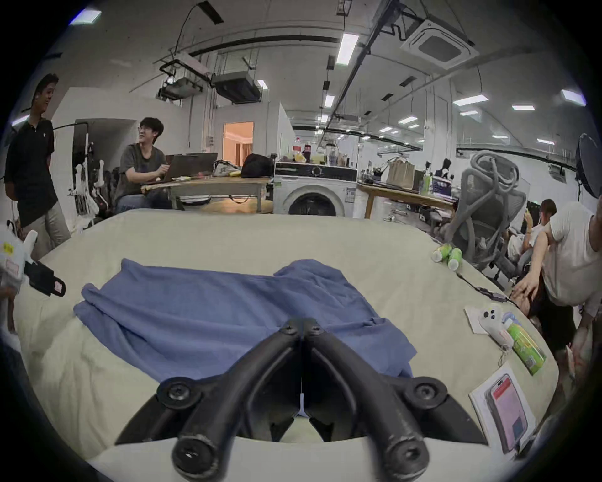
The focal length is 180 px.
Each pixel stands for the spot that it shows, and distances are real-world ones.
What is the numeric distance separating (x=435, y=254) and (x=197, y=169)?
162.2cm

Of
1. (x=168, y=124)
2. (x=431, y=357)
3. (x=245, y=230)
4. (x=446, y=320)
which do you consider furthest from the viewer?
(x=168, y=124)

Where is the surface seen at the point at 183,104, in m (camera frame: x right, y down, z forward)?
(-3.862, -4.491, 3.848)

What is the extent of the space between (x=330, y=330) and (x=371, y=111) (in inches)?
362.02

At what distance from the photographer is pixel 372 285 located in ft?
1.29

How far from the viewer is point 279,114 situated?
4993 millimetres

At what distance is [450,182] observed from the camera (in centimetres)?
135.4

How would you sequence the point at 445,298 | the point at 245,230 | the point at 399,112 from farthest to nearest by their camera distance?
the point at 399,112
the point at 245,230
the point at 445,298

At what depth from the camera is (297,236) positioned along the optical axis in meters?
0.65

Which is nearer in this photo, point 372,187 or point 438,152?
point 372,187

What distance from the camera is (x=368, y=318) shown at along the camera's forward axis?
28.5 cm

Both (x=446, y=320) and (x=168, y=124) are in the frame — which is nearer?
(x=446, y=320)

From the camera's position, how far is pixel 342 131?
22.539 feet

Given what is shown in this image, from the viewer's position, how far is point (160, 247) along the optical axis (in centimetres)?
47.4

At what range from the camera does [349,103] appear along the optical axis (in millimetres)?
6271

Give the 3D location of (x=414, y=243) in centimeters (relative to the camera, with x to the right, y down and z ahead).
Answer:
(48.3, 1.1, 66.2)

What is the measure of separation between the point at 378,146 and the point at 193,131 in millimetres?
7409

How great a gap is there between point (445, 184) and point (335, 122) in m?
7.22

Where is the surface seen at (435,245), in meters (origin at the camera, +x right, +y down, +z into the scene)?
(0.623, 0.020, 0.675)

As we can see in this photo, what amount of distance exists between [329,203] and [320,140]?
7.26m

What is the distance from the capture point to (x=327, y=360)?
0.07 meters

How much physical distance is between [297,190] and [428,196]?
3.462ft

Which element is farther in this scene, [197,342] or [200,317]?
[200,317]
